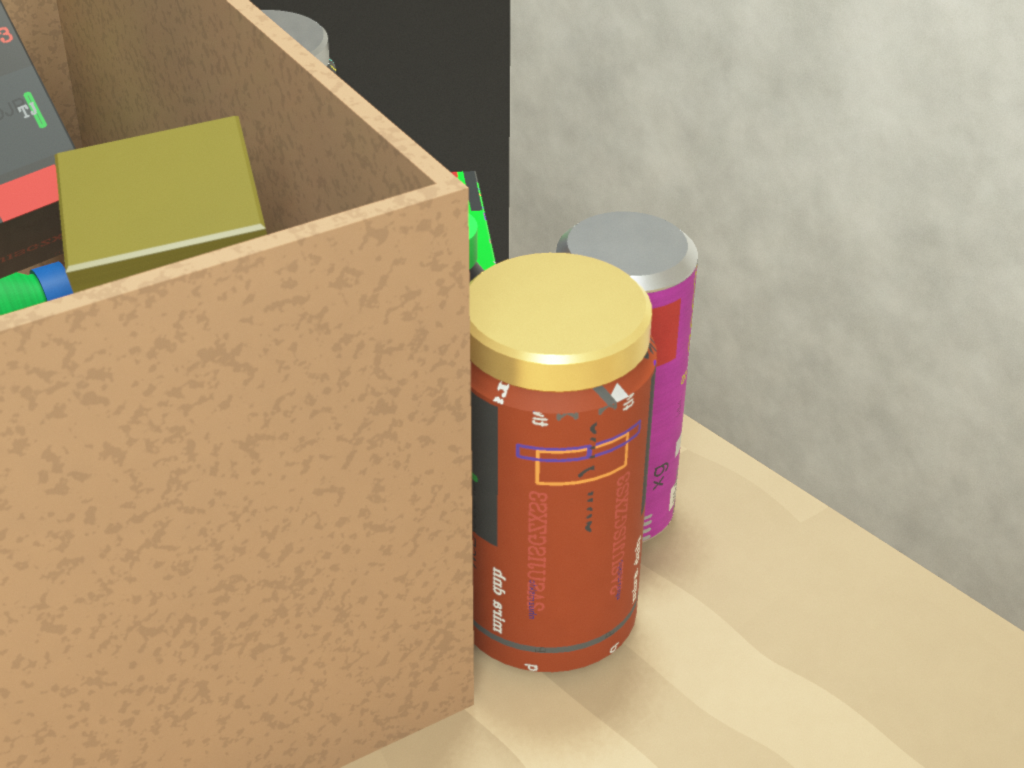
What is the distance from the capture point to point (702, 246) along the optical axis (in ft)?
3.786

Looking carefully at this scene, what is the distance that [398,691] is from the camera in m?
0.554

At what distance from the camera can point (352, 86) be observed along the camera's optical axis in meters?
2.510

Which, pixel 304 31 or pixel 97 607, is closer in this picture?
pixel 97 607

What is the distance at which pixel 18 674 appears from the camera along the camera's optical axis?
0.454 meters

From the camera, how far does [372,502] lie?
0.496m

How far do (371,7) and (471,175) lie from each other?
6.839 feet

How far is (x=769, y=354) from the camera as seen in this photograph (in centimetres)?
114.7

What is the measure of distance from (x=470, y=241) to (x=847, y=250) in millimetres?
530

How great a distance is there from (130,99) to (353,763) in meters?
0.312

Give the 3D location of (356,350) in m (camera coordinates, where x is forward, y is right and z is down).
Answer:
(0.458, -0.045, -0.010)

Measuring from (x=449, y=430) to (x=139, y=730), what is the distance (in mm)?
135

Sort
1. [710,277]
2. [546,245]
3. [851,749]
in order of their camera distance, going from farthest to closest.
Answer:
[546,245], [710,277], [851,749]

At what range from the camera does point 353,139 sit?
49.2 cm

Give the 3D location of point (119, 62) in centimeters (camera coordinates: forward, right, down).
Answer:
(68.9, -17.2, -14.1)

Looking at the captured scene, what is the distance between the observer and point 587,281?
53.8 centimetres

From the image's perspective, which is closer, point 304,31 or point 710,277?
point 304,31
